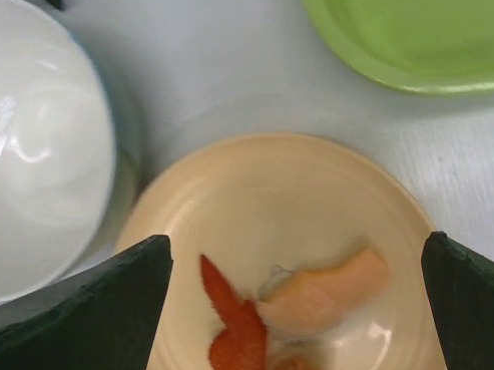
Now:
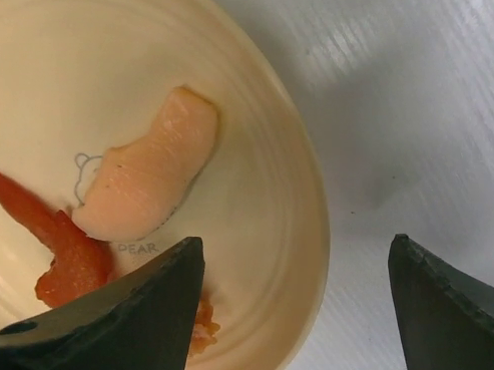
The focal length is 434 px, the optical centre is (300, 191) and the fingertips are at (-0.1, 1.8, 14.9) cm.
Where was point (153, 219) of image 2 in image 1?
[318, 326]
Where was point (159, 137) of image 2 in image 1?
[345, 274]
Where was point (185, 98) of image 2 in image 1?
[371, 256]
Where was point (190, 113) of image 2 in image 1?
[371, 266]
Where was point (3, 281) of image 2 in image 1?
[177, 343]
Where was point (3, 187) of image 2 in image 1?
[207, 269]
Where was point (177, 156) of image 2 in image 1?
[352, 290]
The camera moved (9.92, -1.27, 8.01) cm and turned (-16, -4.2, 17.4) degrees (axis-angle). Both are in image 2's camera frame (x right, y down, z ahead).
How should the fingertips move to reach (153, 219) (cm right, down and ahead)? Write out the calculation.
Same point in image 1: (318, 326)
Lens distortion: small
Corrected for the turn = (318, 326) rotated by (16, 4.2, -17.4) degrees = (369, 187)
Shift in x = 369 − 153 = 216 px
Pixels from centre = 369 − 300 = 69 px
Depth = (focal length × move right − pixels from centre × move ahead) ÷ shift = (434 × 9.92 − 69 × 8.01) ÷ 216 = (4305.28 − 552.69) ÷ 216 = 3752.59 ÷ 216 = 17.4 cm
Right of the camera = (x − centre x) × depth ÷ focal length = (153 − 300) × 17.4 ÷ 434 = -5.9 cm
Down from the camera = (y − centre y) × depth ÷ focal length = (219 − 191) × 17.4 ÷ 434 = 1.1 cm
From the fingertips = (right, down, depth) − fingertips = (-5.9, 1.1, 17.4) − (-0.1, 1.8, 14.9) = (-5.8, -0.7, 2.5) cm
If I closed now, would that point be between the fingertips? no
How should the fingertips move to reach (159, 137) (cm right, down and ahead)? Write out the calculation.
Same point in image 1: (345, 274)
Lens distortion: small
Corrected for the turn = (345, 274) rotated by (16, 4.2, -17.4) degrees = (381, 132)
Shift in x = 381 − 159 = 222 px
Pixels from centre = 381 − 300 = 81 px
Depth = (focal length × move right − pixels from centre × move ahead) ÷ shift = (434 × 9.92 − 81 × 8.01) ÷ 222 = (4305.28 − 648.81) ÷ 222 = 3656.47 ÷ 222 = 16.5 cm
Right of the camera = (x − centre x) × depth ÷ focal length = (159 − 300) × 16.5 ÷ 434 = -5.4 cm
Down from the camera = (y − centre y) × depth ÷ focal length = (137 − 191) × 16.5 ÷ 434 = -2.1 cm
From the fingertips = (right, down, depth) − fingertips = (-5.4, -2.1, 16.5) − (-0.1, 1.8, 14.9) = (-5.3, -3.9, 1.6) cm
If I closed now, would that point be between the fingertips? no
